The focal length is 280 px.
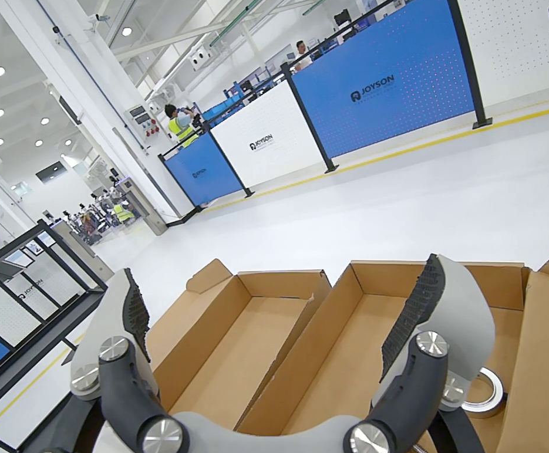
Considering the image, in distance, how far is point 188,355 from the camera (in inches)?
18.85

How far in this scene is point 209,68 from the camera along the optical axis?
5520mm

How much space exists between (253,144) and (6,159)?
15.268 feet

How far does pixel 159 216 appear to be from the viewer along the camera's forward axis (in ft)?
15.334

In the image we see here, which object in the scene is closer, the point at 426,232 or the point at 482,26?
the point at 426,232

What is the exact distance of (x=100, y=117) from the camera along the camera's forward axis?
376.6cm

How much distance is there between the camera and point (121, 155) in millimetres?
4097

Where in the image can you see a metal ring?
[484,389]

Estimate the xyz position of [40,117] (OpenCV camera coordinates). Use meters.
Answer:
(-4.262, -1.961, 5.124)

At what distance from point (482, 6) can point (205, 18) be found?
4785 mm

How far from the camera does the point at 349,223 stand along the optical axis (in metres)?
2.042

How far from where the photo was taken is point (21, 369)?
106.0cm

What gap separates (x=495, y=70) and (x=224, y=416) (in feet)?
9.383

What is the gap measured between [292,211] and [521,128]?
1.876 meters

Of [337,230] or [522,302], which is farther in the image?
[337,230]

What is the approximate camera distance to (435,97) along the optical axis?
8.038 feet

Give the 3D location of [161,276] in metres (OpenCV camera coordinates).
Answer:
(-1.317, 0.583, 3.126)

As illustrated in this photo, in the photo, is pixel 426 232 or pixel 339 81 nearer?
pixel 426 232
